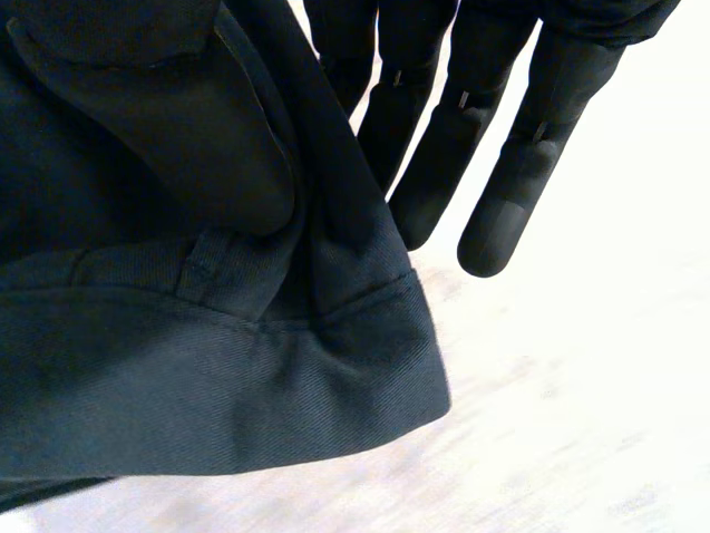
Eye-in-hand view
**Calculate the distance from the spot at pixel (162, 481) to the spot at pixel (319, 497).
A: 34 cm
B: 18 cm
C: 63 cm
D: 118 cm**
B

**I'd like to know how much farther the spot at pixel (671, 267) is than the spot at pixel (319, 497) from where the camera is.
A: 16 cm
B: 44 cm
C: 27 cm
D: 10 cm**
D

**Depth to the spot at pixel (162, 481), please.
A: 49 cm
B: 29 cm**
A

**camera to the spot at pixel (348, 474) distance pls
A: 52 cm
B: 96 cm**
A

